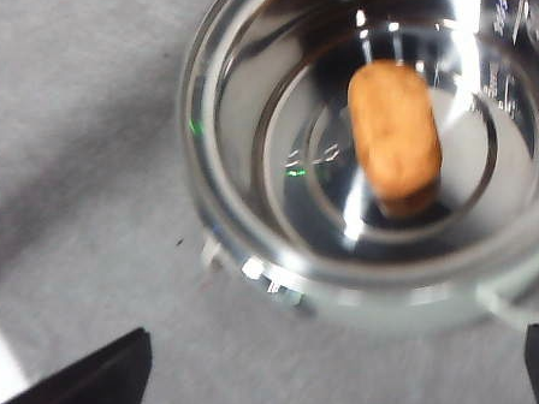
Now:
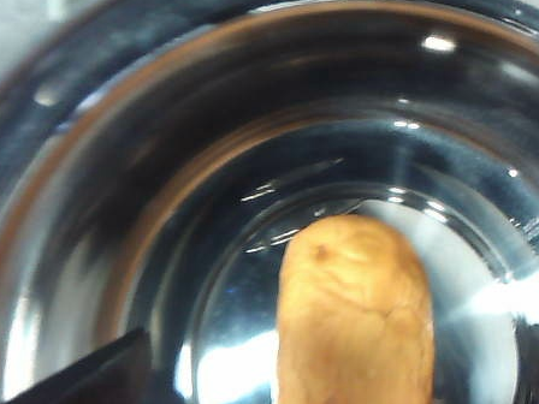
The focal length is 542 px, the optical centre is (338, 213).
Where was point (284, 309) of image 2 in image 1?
[354, 103]
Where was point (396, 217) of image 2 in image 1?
hidden
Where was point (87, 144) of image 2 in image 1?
[247, 44]
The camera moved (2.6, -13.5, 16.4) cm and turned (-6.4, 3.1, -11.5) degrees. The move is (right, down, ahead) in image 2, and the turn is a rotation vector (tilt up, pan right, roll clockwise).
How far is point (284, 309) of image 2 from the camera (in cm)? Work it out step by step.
Same point in image 1: (354, 103)
Lens distortion: small
Corrected for the turn = (354, 103) rotated by (6.4, -3.1, 11.5) degrees = (353, 41)
Parallax in y = 41 - 309 = -268 px
Pixels from centre = 41 - 213 = -172 px
Depth = (focal length × move down - pixels from centre × move ahead) / parallax = (542 × (-13.5) - (-172) × 16.4) / (-268) = (-7317 - (-2820.8)) / (-268) = -4496.2 / (-268) = 16.8 cm
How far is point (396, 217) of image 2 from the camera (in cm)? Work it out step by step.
Same point in image 1: hidden, so can't triangulate
Depth ≈ 22.5 cm
